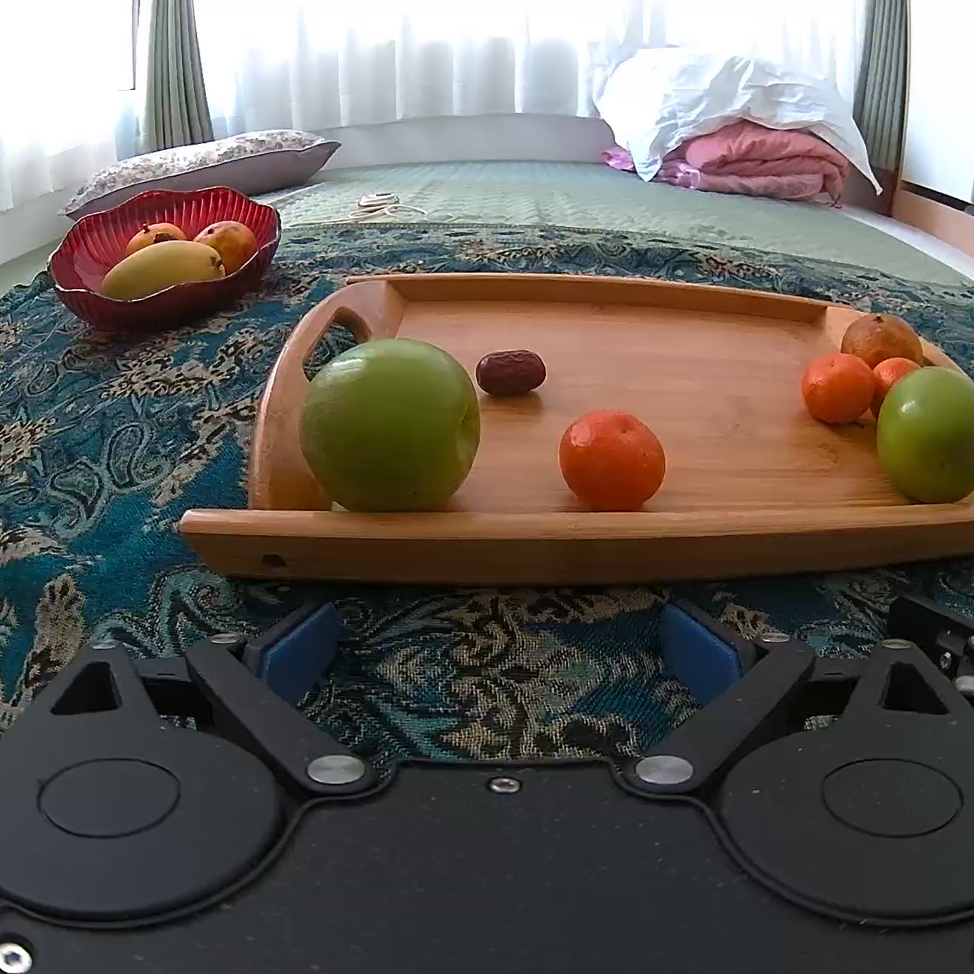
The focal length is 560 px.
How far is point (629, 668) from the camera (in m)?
0.148
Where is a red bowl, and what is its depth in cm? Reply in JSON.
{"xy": [162, 300], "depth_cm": 34.2}
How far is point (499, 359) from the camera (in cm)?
24.7
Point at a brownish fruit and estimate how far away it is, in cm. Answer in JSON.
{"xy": [882, 339], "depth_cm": 25.1}
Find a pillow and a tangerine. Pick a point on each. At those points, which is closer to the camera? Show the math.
Pillow: at (207, 169), depth ≈ 100.1 cm
Tangerine: at (612, 459), depth ≈ 17.8 cm
Depths: 17.8 < 100.1
Closer: tangerine
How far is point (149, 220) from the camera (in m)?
0.435
